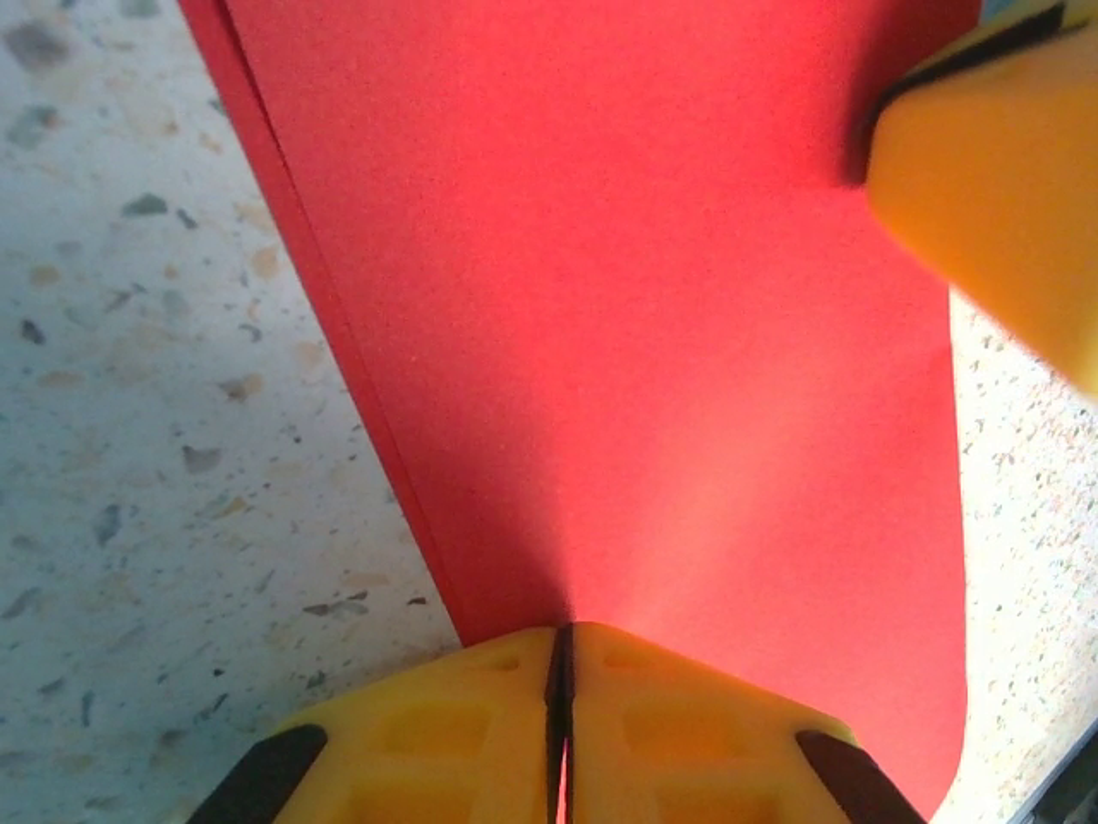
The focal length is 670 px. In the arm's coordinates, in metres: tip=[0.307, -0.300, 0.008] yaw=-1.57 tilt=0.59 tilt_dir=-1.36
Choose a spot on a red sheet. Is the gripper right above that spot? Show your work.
Red sheet: pixel (642, 356)
Where the gripper would land: (558, 656)
Offset right in the picture ≈ 0.012 m
Offset up in the picture ≈ 0.042 m
Picture right, in the arm's axes = (cos(yaw), sin(yaw)) = (cos(-1.57), sin(-1.57)) = (0.001, -1.000)
Picture up, in the arm's axes = (-sin(yaw), cos(yaw)) = (1.000, 0.001)
Move = offset right × picture right + offset up × picture up = 0.012 × (0.001, -1.000) + 0.042 × (1.000, 0.001) = (0.042, -0.012) m
Goal = tip + move = (0.307, -0.300) + (0.042, -0.012) = (0.349, -0.312) m
Length of the move = √(0.042² + (-0.012)²) = 0.044 m
Lined up (within 0.02 m)? 0.044 ≥ 0.02, so no
